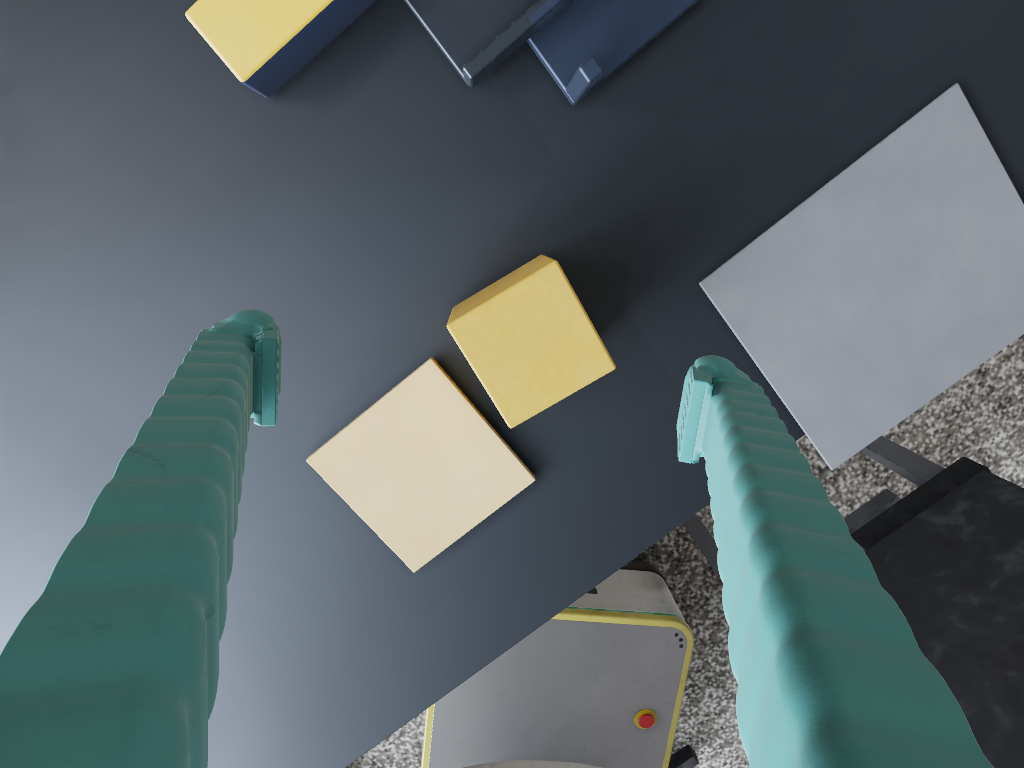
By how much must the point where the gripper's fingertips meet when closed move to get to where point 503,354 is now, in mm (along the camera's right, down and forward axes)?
(8, -17, 88)

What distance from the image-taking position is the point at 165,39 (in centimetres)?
41.8

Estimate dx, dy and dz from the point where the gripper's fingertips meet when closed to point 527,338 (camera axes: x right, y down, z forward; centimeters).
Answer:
(2.3, -2.7, 8.6)

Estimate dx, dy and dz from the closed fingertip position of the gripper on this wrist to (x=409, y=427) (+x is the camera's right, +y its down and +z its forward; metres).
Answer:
(-0.067, 0.036, 0.182)

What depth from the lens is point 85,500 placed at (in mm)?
495

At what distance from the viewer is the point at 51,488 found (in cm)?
49.1

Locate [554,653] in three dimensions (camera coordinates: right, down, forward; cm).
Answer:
(8.3, 52.9, 121.3)

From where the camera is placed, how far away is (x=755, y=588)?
0.121 metres

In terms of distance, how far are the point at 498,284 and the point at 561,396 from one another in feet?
0.313

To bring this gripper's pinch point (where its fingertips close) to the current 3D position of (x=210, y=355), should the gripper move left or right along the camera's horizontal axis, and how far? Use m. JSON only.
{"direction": "left", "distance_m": 0.095}

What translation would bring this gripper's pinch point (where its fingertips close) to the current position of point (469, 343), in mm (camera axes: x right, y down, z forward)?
(-14, -24, 85)

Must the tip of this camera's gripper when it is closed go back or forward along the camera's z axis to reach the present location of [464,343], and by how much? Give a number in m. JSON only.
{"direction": "forward", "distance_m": 0.085}

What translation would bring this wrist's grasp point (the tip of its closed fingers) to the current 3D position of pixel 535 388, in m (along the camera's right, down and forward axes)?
(0.028, 0.005, 0.094)

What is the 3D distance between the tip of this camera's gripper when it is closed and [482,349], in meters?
0.089

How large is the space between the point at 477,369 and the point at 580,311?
0.074 m

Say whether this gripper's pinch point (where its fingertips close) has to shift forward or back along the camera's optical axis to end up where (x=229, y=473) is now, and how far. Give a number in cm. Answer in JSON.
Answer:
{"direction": "back", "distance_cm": 16.7}

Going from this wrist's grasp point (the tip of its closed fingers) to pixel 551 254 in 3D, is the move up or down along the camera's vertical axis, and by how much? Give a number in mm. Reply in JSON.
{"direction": "up", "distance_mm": 96}

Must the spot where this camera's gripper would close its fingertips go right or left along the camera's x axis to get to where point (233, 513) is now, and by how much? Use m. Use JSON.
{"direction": "left", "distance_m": 0.052}

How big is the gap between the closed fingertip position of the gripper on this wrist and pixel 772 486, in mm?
169

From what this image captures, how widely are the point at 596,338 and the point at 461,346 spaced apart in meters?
0.085
